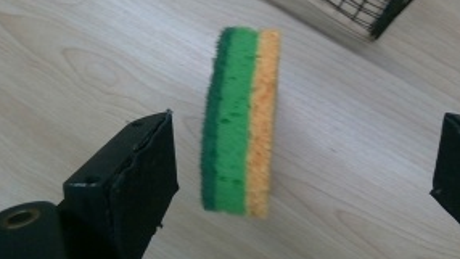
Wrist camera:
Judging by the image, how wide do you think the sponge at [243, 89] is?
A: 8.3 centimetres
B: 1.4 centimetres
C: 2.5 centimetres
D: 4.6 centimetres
C
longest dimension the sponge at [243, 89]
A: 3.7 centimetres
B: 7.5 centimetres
B
